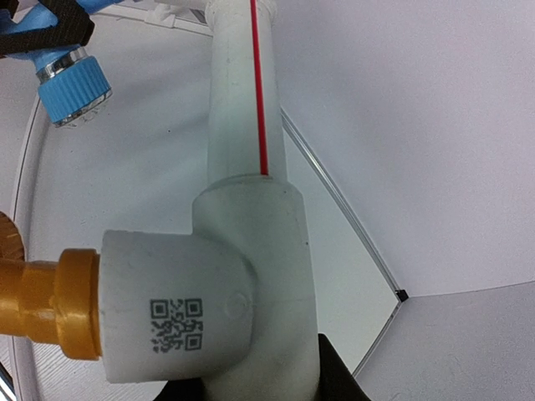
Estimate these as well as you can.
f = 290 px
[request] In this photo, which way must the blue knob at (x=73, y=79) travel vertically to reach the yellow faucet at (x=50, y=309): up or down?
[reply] down
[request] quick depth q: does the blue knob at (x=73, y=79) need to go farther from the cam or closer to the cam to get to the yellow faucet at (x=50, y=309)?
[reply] closer
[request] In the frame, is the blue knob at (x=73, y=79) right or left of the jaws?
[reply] left
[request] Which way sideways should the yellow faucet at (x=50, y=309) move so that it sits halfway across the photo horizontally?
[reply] right
